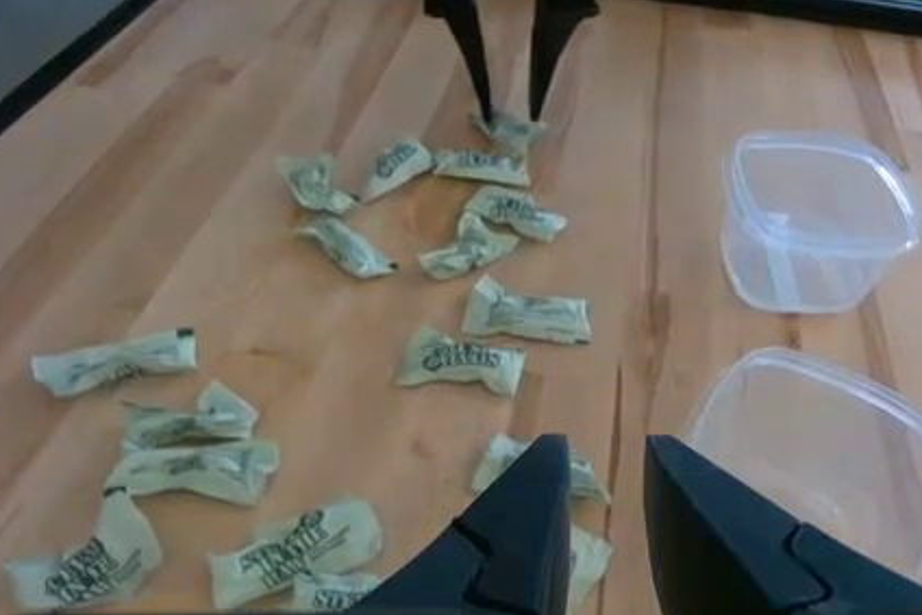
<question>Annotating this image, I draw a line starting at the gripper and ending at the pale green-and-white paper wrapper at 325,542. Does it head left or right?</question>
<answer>Left</answer>
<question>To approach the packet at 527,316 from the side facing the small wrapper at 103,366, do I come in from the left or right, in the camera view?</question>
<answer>Left</answer>
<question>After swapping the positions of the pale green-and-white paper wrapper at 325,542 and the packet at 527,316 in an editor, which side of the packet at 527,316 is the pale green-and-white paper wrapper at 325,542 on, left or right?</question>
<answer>Right</answer>
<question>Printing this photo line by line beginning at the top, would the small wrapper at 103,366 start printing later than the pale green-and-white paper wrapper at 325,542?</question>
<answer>No</answer>
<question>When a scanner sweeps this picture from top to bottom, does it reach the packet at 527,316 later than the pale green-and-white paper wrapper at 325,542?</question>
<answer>No</answer>
